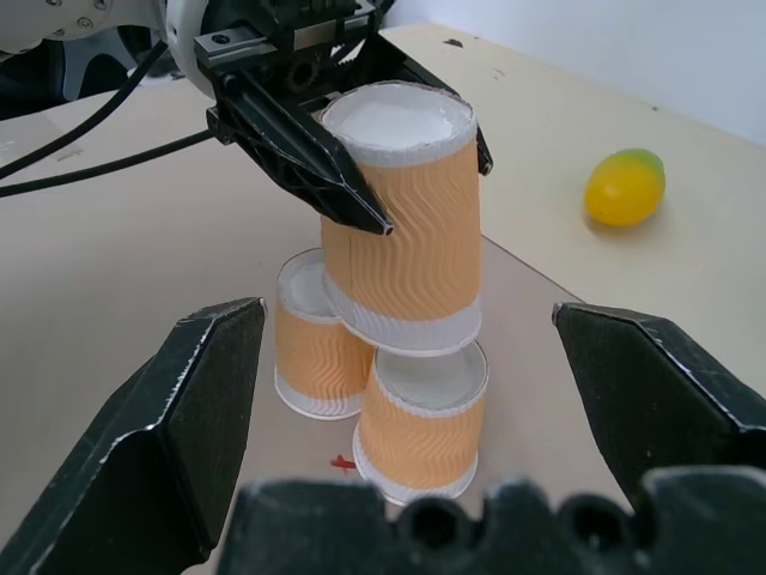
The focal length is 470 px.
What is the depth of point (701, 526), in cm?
4.9
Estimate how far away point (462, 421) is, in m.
0.218
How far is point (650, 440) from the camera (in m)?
0.071
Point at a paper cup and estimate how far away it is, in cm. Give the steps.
Position in the image: (419, 430)
Edge pixels: (362, 414), (480, 428)
Size in pixels = √((480 - 362)² + (428 - 414)²) = 119 px
Physical size ≈ 5.9 cm
Distance = focal length × physical size / size in pixels = 470 × 5.9 / 119 = 23.3 cm
